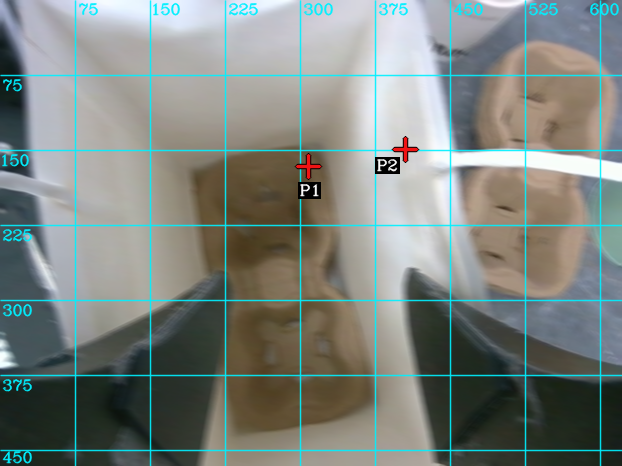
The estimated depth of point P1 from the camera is 0.322 m.
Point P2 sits 0.157 m from the camera.
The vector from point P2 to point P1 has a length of 0.170 m.
